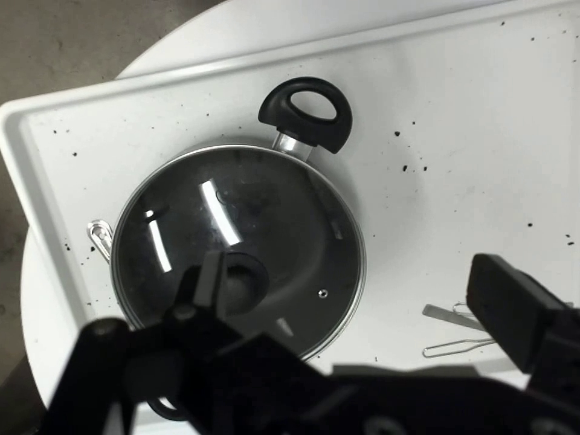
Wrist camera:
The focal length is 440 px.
<question>Roughly how far is the knob at <244, 283> from pixel <494, 179> in the actual scene?</question>
<answer>around 33.1 centimeters</answer>
<question>So how far away from us is pixel <556, 360> in this picture?</question>
<answer>around 9.6 centimeters</answer>
<question>How far away does pixel <398, 367> sit from the point where this was shot?</question>
<answer>around 60.9 centimeters</answer>
<question>How far off is the knob at <244, 283> from whoever took this picture?</question>
<answer>around 37.9 centimeters</answer>
<question>Quick sanity check: pixel <407, 66> more than 21 centimeters out from the camera?</question>
<answer>yep</answer>
<question>Which sits closer to the camera, pixel <321, 89> or pixel <467, 130>, in this frame?</question>
<answer>pixel <321, 89></answer>
